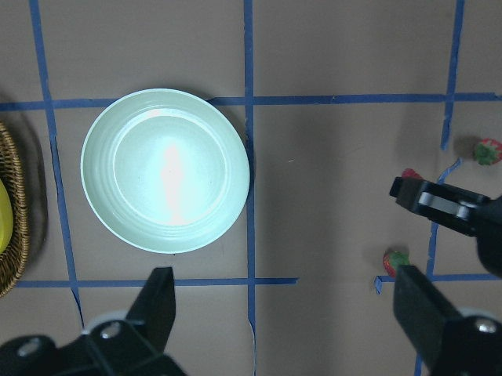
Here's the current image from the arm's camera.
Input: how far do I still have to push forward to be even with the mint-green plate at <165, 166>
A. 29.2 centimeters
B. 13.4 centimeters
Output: A. 29.2 centimeters
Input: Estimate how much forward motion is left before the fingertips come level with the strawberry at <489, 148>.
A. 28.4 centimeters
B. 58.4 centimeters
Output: A. 28.4 centimeters
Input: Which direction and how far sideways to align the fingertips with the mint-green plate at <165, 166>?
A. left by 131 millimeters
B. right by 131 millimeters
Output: A. left by 131 millimeters
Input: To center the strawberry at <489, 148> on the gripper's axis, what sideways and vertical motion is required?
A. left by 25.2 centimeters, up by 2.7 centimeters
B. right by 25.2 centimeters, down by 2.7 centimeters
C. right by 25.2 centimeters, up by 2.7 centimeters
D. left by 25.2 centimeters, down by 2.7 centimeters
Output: C. right by 25.2 centimeters, up by 2.7 centimeters
